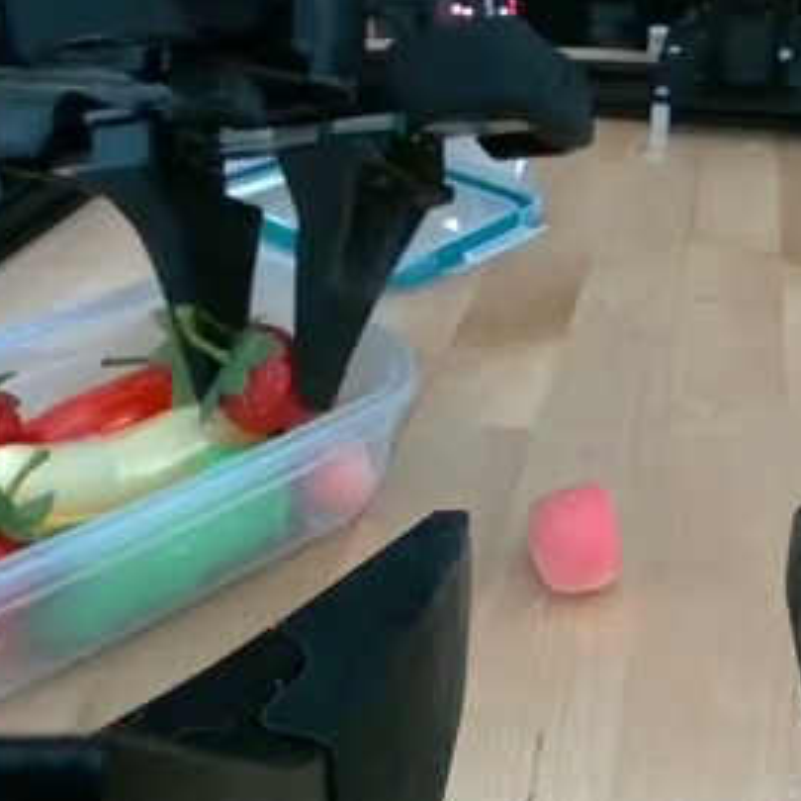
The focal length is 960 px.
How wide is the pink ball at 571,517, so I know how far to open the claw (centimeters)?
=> 2.6 cm
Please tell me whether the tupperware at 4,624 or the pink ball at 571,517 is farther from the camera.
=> The pink ball
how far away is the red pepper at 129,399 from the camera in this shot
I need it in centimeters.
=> 31.7 cm
